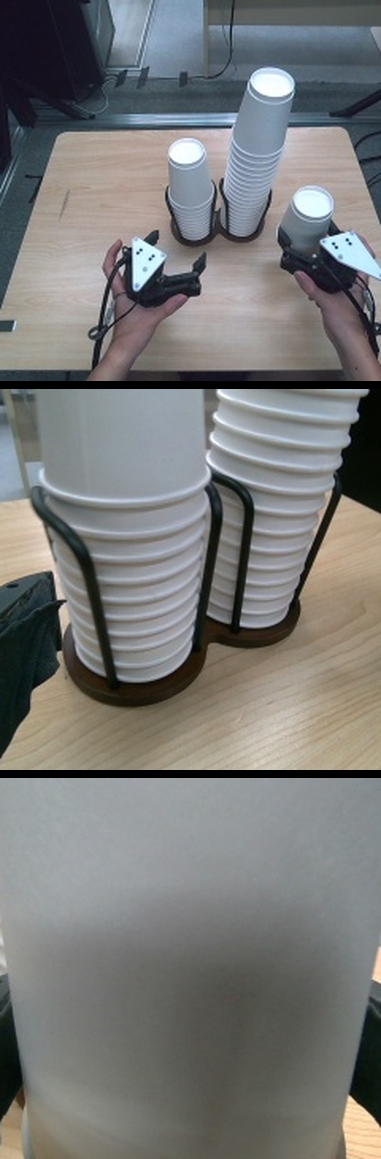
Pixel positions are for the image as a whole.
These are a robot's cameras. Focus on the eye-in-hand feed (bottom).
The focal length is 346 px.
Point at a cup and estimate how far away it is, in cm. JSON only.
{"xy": [194, 959], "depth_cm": 4.3}
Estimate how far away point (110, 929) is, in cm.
4.4
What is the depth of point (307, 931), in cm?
4.4
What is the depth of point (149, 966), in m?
0.044
